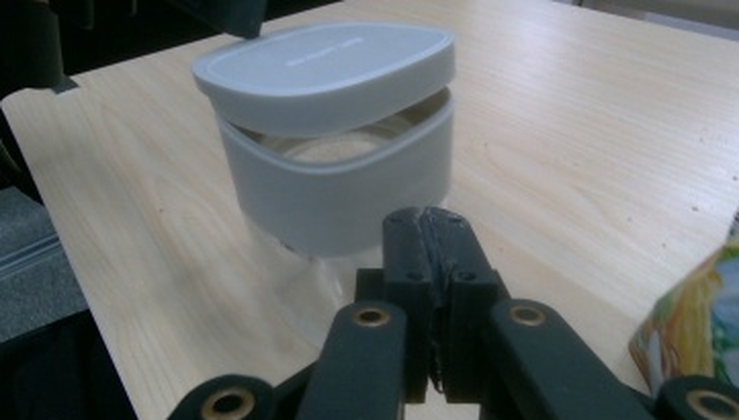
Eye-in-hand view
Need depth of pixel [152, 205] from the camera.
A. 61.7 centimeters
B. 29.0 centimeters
B
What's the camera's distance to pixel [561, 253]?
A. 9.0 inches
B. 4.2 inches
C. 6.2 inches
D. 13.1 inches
A
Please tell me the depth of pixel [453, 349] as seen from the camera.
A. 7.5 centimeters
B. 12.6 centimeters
A
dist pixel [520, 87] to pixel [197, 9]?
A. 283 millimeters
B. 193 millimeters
A
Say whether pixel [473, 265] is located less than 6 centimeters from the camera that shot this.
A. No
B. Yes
A
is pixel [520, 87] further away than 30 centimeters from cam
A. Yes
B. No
A
